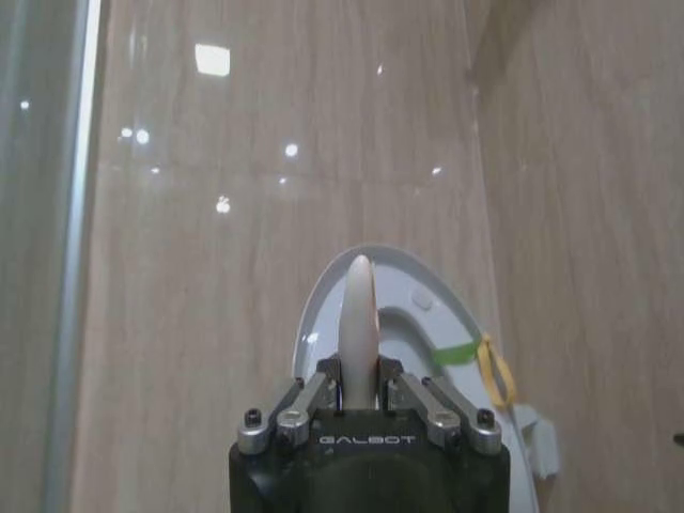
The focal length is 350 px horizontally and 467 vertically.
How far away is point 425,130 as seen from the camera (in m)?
1.12

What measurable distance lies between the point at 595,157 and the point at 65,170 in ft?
3.91

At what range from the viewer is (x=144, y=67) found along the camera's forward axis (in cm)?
90.4

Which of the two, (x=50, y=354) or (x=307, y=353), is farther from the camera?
(x=50, y=354)

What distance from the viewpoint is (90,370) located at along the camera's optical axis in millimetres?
726

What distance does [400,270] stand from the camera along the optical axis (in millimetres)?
691

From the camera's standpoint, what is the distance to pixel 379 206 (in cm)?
101.5

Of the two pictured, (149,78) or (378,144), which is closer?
(149,78)

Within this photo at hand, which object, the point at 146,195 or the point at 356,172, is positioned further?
the point at 356,172

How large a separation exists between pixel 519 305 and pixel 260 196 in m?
0.78

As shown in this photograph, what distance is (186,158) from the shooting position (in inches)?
34.70

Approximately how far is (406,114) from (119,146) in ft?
2.64

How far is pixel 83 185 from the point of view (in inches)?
30.22

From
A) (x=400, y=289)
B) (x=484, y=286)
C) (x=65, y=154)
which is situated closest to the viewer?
(x=400, y=289)

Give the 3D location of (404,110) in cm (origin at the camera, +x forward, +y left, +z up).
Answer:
(111.4, -19.6, 35.9)

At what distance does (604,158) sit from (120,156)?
113.0 centimetres

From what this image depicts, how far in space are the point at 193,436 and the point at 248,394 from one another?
0.13m

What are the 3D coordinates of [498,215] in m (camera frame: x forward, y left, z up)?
(1.113, -0.499, 0.108)

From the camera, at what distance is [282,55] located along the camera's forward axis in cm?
103.0

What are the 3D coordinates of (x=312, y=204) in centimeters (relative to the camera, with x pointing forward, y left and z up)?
(95.5, 8.4, 11.4)

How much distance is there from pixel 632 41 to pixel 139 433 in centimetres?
120.7

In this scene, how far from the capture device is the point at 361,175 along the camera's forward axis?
1019 millimetres

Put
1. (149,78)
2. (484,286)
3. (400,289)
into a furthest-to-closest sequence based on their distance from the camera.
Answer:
1. (484,286)
2. (149,78)
3. (400,289)
